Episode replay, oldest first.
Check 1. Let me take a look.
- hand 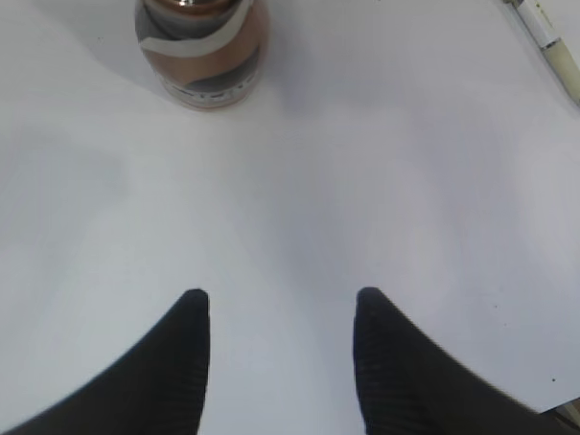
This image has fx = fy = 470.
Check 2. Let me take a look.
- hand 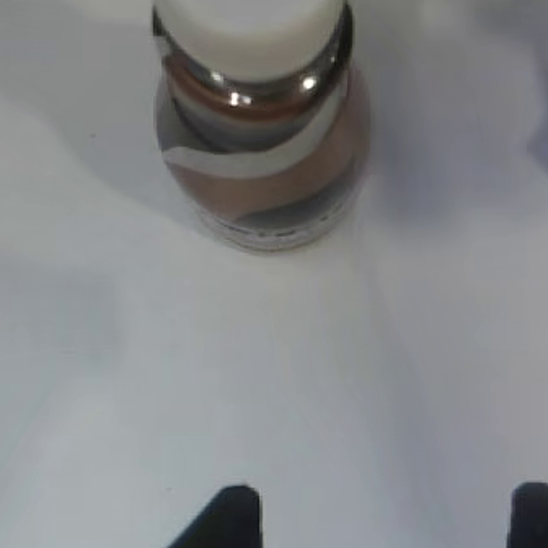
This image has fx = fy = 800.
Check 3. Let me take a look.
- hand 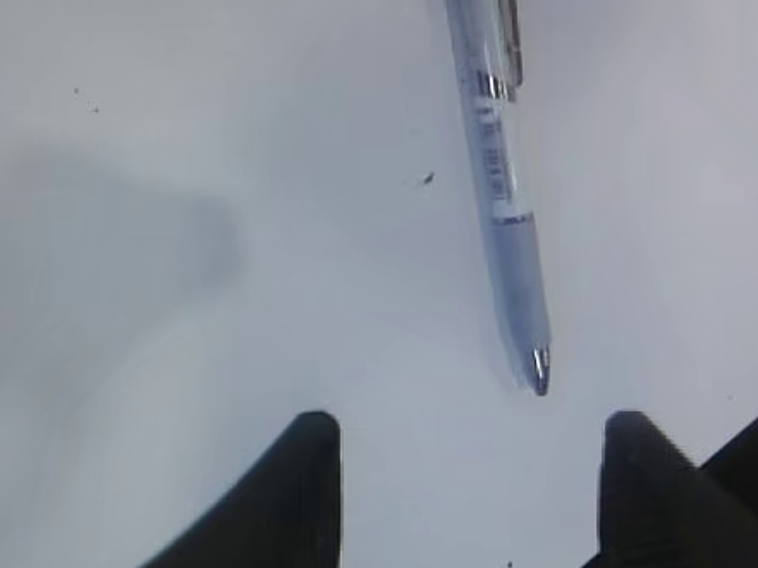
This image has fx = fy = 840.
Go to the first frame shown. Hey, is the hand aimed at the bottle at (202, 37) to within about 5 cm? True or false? False
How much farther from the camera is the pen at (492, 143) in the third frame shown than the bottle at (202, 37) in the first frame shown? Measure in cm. 5.8 cm
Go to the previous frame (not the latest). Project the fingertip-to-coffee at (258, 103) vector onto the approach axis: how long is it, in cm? 5.8 cm
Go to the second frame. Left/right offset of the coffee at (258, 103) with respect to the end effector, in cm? Left 2.4 cm
